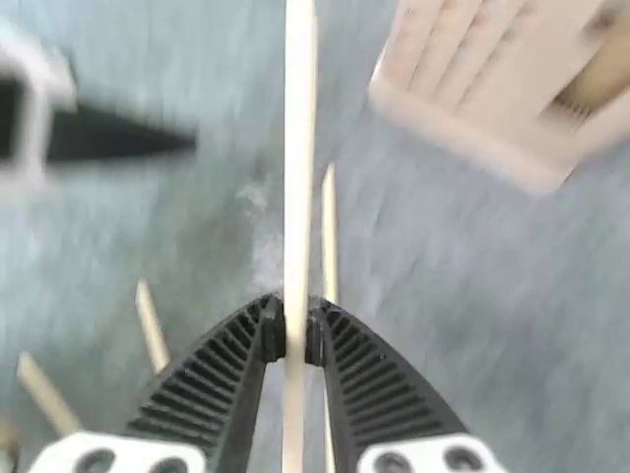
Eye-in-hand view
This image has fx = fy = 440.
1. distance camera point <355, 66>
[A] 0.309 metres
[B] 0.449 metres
A
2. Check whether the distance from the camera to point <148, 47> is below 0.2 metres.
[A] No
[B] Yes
A
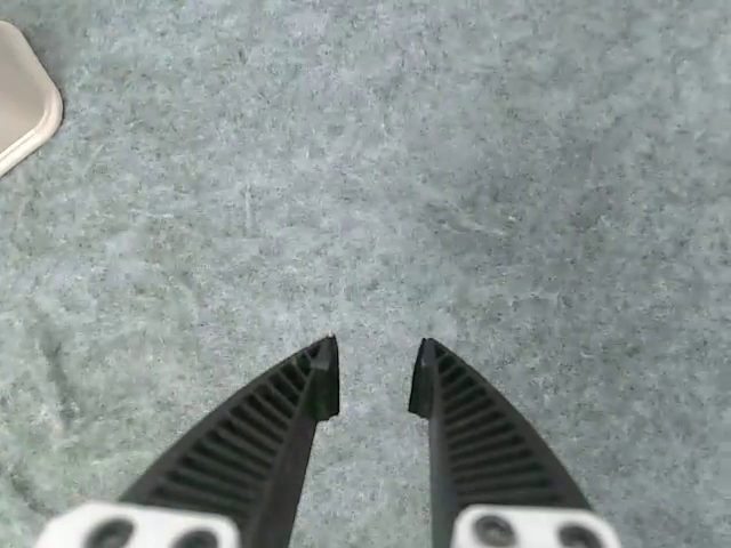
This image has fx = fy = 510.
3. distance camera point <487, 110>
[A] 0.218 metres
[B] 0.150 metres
A
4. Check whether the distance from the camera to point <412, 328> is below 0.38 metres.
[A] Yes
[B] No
A
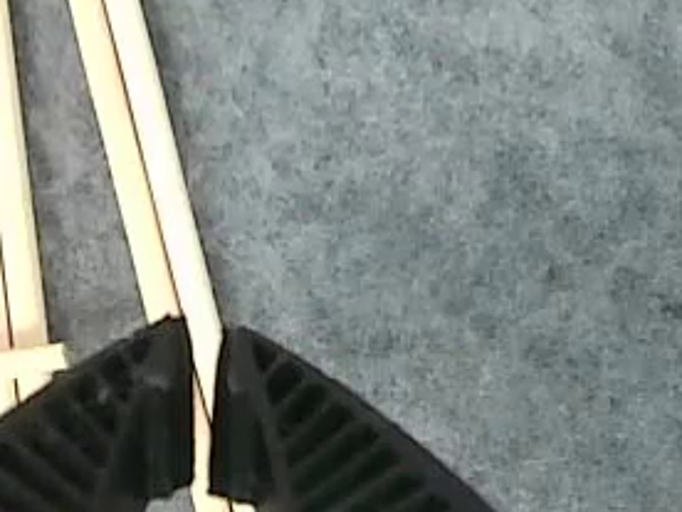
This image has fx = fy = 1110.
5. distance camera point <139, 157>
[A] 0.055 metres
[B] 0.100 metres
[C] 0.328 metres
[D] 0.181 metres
D
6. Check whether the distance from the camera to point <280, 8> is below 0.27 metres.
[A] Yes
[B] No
A
